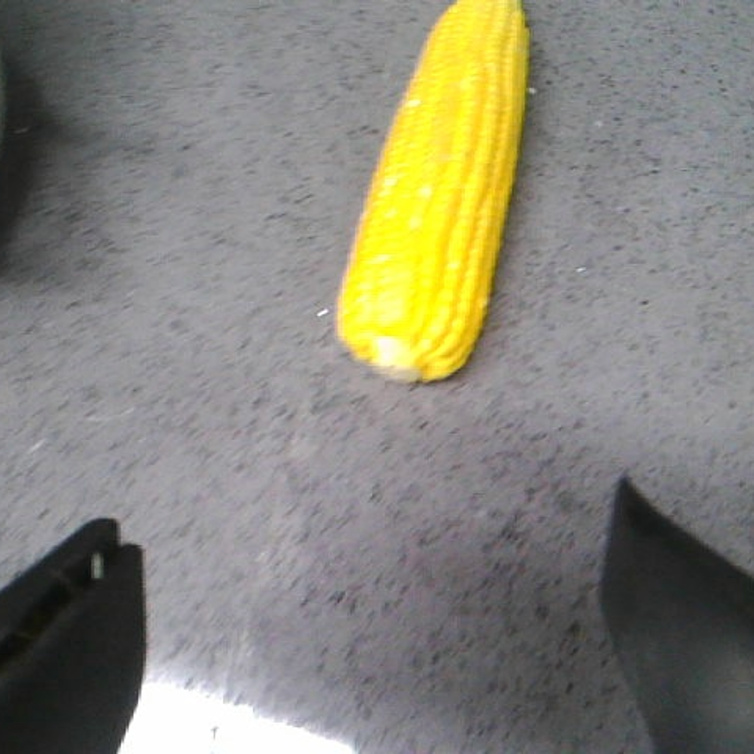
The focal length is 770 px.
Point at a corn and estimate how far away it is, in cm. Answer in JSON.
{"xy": [413, 299], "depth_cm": 25.8}
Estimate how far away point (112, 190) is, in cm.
32.9
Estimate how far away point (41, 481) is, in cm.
28.7
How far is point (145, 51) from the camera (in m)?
0.35
